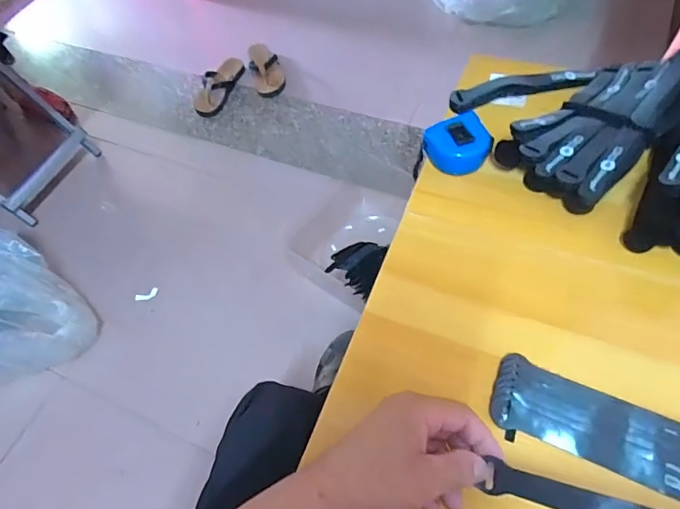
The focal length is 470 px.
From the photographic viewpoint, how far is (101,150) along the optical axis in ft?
4.374

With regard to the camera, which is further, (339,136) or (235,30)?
(235,30)

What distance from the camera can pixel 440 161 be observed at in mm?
553

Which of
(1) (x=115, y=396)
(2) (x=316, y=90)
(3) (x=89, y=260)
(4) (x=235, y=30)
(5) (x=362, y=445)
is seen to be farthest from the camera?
(4) (x=235, y=30)

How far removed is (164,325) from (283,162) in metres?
0.531

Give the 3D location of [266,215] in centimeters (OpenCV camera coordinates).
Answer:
(-19.6, -10.6, 126.1)

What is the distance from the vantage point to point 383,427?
0.323 metres

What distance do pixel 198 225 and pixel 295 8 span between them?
1.090 meters

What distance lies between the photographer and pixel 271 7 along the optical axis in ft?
5.909

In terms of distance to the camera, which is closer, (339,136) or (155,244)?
(155,244)

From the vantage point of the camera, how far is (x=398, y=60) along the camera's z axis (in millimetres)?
1608

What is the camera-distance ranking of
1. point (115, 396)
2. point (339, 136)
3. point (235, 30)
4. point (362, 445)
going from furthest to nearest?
point (235, 30), point (339, 136), point (115, 396), point (362, 445)

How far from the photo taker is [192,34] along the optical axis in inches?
65.46

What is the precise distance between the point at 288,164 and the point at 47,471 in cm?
87.6

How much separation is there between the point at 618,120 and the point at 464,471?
410mm

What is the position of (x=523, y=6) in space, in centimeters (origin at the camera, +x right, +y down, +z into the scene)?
(52.2, -70.6, 134.2)

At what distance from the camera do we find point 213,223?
1221mm

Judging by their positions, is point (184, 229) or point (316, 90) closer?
point (184, 229)

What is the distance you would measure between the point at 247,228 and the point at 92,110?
67.7 centimetres

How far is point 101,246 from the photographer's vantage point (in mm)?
1177

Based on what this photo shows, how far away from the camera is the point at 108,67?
1553mm

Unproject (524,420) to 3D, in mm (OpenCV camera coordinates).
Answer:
(156, 141, 400)

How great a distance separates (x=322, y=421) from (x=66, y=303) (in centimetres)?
82.6
